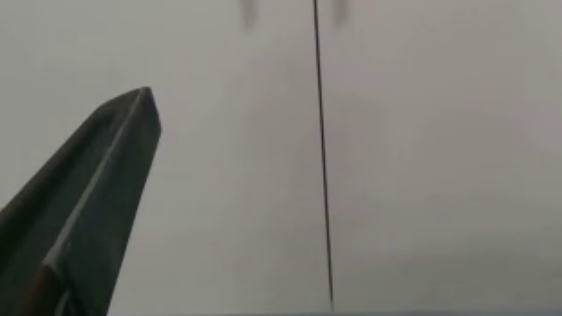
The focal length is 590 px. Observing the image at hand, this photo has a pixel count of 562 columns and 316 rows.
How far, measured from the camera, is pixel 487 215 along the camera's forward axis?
643 millimetres

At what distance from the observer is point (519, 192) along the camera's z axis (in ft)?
2.03

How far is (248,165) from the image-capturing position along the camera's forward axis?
2.044 feet

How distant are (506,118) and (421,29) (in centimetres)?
13.2

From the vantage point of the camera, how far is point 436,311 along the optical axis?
75.1cm

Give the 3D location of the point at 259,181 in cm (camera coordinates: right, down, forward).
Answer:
(-2.1, 2.4, 63.6)

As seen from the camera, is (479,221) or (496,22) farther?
(479,221)

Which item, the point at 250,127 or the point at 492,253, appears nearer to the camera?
the point at 250,127

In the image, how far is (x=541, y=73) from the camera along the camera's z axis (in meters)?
0.53

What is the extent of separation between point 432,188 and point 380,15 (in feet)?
0.69

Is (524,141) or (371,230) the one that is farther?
(371,230)

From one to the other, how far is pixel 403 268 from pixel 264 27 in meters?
0.34

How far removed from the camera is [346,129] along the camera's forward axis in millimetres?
585

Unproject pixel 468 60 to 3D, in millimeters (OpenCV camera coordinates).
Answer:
(175, -91, 529)

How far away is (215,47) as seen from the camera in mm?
543

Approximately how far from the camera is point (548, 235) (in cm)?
65.6

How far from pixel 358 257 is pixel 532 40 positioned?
1.048 ft

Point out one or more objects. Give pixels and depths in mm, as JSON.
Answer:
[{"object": "cupboard doors", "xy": [519, 69], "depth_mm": 530}]
